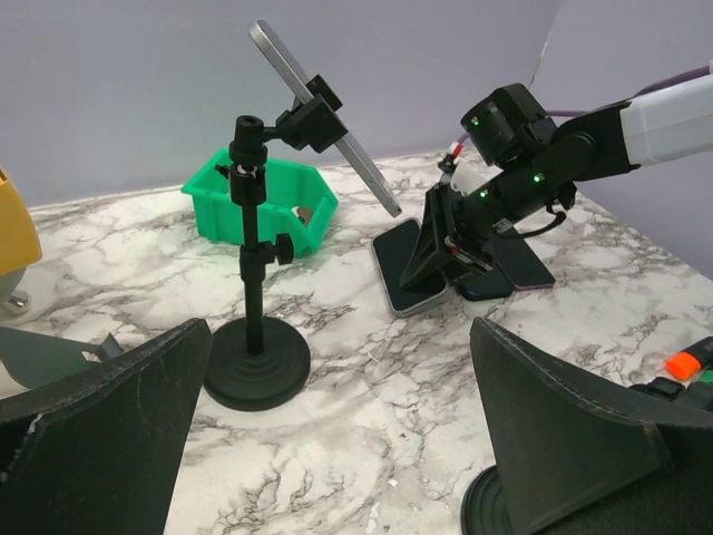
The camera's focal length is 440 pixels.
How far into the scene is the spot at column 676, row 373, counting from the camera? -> The spot at column 676, row 373 sits about 51.1cm away.
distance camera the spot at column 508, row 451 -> 11.4cm, roughly.
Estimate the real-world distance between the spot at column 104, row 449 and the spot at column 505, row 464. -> About 9.6cm apart.
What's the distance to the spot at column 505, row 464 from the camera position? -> That's 11.6cm.
